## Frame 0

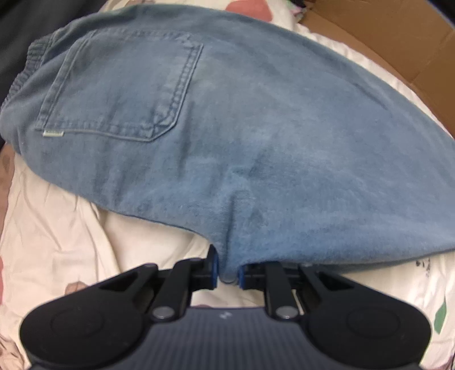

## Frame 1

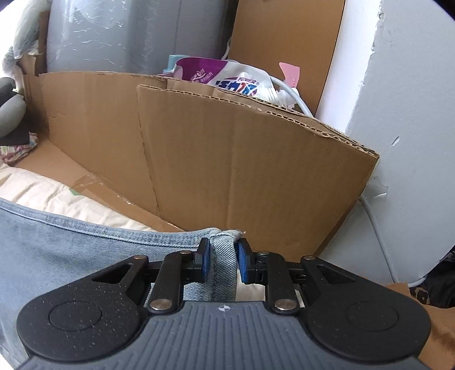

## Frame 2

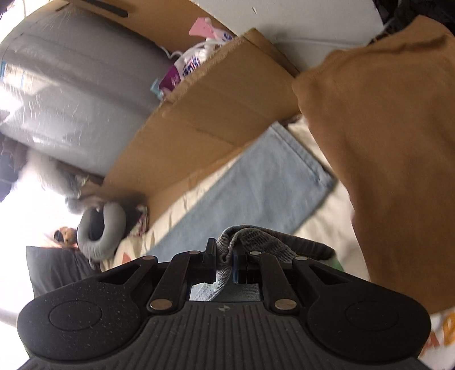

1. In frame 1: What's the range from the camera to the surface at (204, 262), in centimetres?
I'd say 9 centimetres.
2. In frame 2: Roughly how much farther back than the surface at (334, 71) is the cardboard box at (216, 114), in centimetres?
The cardboard box at (216, 114) is farther by 19 centimetres.
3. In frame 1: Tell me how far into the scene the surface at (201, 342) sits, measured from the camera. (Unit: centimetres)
Looks like 4 centimetres.
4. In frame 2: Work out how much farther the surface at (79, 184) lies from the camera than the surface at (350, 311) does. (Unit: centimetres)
Around 66 centimetres, I think.
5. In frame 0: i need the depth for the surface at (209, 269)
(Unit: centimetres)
10 centimetres or so.
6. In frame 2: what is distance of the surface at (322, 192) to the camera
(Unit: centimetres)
30 centimetres, roughly.
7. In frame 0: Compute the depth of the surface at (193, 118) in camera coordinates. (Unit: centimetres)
Estimated at 15 centimetres.
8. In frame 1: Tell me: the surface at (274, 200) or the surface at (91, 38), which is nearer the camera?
That would be the surface at (274, 200).
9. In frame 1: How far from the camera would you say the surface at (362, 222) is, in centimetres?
Estimated at 19 centimetres.
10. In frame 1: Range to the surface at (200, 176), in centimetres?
Roughly 22 centimetres.
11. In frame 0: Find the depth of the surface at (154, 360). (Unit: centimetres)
That's 4 centimetres.
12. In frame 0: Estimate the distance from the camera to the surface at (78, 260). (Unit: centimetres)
That's 14 centimetres.
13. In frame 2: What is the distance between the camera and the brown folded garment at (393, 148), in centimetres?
About 14 centimetres.
